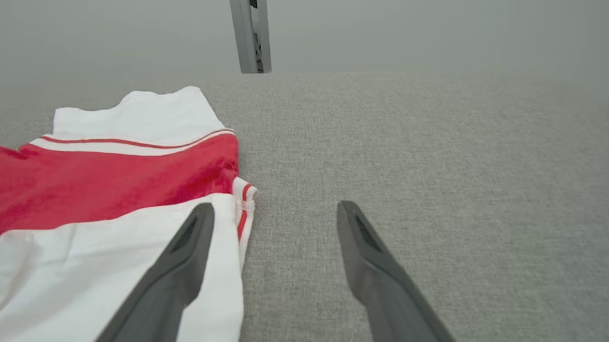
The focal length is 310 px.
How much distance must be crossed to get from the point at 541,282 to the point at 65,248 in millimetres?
235

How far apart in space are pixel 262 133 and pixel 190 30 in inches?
18.24

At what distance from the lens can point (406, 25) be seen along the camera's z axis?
59.1cm

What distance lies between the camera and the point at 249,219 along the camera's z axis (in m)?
0.170

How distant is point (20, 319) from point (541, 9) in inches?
30.78

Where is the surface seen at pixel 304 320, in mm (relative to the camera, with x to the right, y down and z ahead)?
(0, 68, 136)

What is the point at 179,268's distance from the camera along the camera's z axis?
0.073 meters

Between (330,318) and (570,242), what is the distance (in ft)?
0.466

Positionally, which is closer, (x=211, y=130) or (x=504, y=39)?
(x=211, y=130)

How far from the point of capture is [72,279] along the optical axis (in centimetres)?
12.8

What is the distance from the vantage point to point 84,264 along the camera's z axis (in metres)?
0.133

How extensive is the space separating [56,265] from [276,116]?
190 mm

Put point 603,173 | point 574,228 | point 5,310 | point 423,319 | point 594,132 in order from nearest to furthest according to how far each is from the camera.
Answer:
point 423,319 < point 5,310 < point 574,228 < point 603,173 < point 594,132

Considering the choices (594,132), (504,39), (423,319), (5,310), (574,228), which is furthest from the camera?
(504,39)

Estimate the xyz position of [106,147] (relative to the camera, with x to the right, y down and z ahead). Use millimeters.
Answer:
(-149, -18, 214)

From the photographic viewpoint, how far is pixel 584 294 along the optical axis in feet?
0.504

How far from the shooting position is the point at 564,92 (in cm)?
32.6

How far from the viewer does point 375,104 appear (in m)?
0.289

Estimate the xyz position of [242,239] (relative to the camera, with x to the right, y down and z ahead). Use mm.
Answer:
(-34, 37, 161)

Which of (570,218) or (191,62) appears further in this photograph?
(191,62)

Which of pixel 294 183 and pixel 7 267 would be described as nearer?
pixel 7 267

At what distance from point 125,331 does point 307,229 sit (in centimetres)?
12.2

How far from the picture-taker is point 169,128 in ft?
0.807
